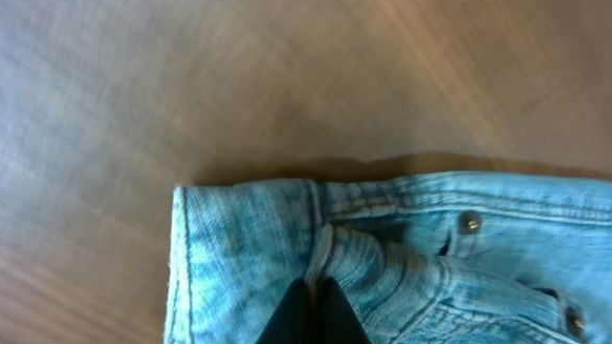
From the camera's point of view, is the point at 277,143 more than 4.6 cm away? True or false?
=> True
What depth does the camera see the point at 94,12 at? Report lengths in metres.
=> 0.085
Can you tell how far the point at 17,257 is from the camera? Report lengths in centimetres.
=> 10.1
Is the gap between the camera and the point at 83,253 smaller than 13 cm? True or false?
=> True
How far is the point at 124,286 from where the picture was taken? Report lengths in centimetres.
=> 11.1
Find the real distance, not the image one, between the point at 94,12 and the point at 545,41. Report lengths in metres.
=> 0.134
